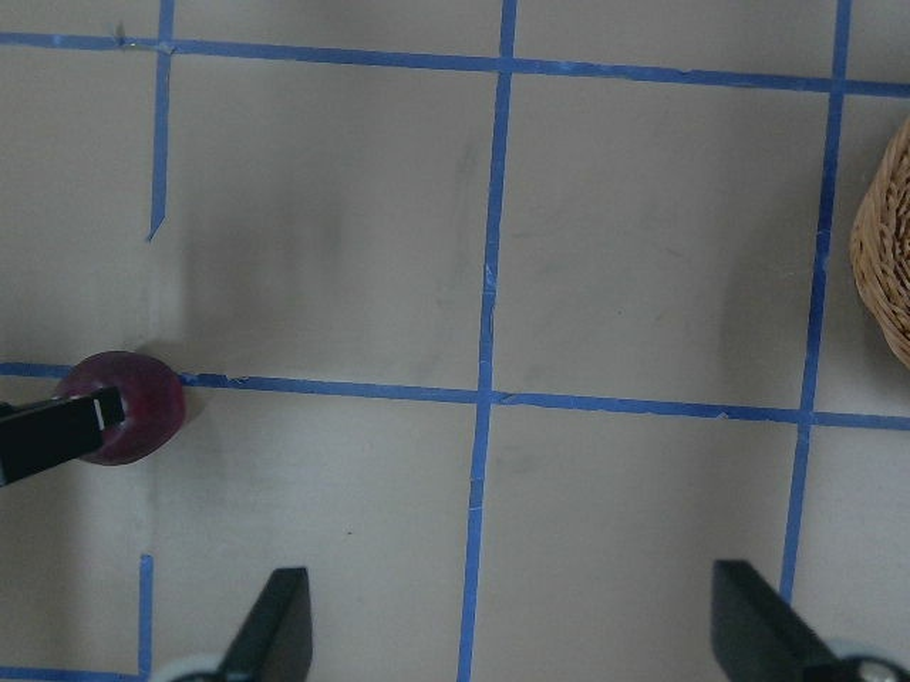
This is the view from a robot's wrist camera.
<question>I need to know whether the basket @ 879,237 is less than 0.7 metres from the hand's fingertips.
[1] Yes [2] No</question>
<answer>1</answer>
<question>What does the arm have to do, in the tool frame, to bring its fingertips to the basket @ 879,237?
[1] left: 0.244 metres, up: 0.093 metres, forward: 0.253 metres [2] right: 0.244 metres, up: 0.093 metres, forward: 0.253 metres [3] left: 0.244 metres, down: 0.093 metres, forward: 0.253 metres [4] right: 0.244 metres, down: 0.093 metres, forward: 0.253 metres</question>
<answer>2</answer>
